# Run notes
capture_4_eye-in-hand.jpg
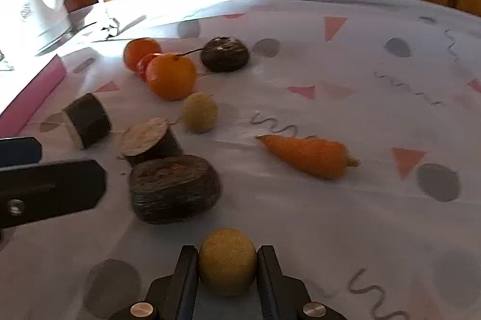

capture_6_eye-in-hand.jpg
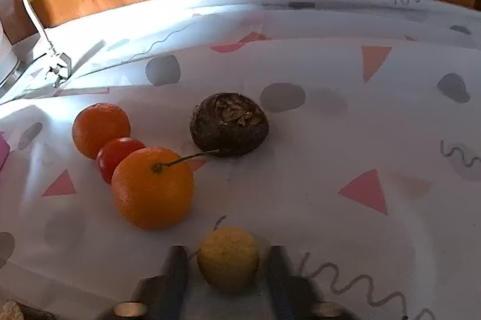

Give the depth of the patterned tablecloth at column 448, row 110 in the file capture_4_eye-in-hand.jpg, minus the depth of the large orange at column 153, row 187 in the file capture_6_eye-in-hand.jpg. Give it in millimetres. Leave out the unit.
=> 51
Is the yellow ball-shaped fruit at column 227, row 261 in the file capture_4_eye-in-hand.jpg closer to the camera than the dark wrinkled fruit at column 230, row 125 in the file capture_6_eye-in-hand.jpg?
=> yep
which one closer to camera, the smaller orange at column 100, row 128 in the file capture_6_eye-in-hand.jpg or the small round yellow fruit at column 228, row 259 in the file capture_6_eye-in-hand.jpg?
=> small round yellow fruit
